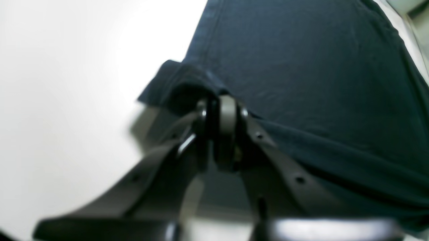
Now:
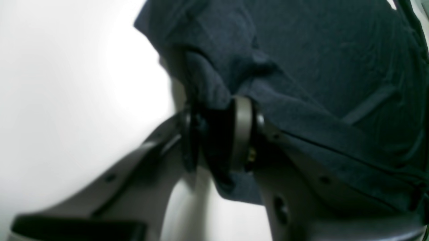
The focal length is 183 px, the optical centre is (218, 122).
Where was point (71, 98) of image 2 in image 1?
out of view
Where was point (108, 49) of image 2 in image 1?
out of view
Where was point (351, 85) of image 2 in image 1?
[329, 26]
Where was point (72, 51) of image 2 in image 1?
out of view
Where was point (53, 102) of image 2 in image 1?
out of view
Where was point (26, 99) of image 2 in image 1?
out of view
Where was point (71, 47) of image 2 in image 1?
out of view
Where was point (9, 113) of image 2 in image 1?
out of view
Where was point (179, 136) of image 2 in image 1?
on the gripper
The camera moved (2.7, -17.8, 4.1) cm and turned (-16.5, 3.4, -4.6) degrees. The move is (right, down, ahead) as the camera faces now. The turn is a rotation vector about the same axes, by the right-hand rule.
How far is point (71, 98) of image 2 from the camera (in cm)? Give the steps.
In image 1: out of view, so can't triangulate
Depth ≈ 9.9 cm
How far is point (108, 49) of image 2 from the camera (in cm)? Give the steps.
In image 1: out of view, so can't triangulate
Depth ≈ 10.7 cm
